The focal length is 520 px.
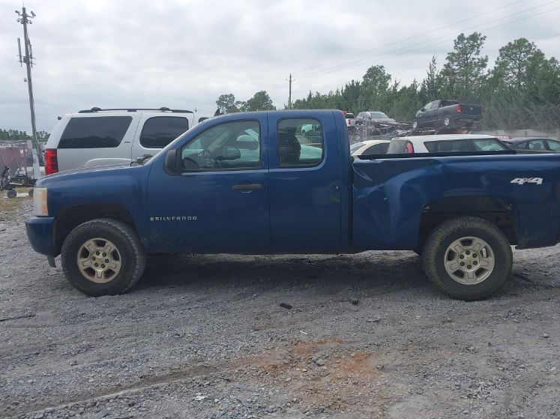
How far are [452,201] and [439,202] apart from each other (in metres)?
0.13

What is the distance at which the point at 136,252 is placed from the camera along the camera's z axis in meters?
5.56

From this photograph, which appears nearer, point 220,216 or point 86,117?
point 220,216

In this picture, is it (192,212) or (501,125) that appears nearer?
(192,212)

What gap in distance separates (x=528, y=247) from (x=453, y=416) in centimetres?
276

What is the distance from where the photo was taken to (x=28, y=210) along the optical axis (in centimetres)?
1306

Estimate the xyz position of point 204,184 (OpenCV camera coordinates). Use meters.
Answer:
(-0.78, -0.26, 5.40)

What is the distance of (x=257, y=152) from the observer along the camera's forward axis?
5.45 metres

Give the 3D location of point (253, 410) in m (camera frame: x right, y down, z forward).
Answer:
(-0.16, 1.25, 3.27)

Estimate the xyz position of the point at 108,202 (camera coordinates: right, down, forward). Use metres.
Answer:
(-1.81, -0.08, 5.55)

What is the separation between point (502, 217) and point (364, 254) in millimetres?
2252

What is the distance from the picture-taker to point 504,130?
131 ft

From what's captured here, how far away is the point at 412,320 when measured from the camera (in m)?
4.73

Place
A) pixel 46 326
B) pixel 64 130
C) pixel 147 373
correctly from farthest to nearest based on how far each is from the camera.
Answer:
pixel 64 130, pixel 46 326, pixel 147 373

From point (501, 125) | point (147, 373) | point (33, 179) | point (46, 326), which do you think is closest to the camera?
point (147, 373)

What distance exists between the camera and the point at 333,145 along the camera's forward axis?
533 centimetres

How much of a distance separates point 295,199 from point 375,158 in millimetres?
1077

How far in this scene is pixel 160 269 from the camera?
6.81m

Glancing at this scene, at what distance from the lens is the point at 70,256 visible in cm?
558

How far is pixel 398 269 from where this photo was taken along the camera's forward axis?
6.51m

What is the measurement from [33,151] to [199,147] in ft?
57.4

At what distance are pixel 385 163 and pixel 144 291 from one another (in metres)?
2.96

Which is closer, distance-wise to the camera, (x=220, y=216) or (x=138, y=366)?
(x=138, y=366)
